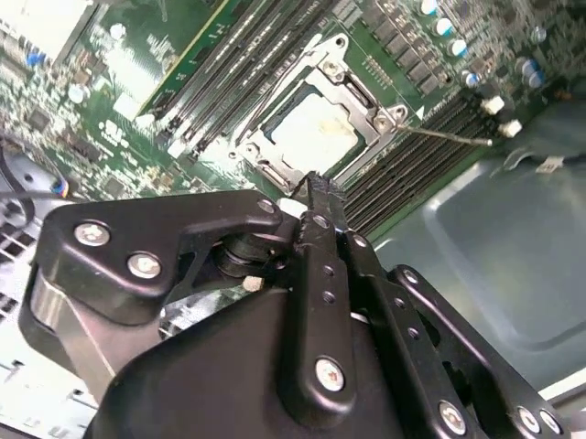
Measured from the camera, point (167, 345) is 0.062 m away.
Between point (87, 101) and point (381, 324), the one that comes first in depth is point (381, 324).
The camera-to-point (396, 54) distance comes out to 0.207 m.
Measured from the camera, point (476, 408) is 0.087 m away.
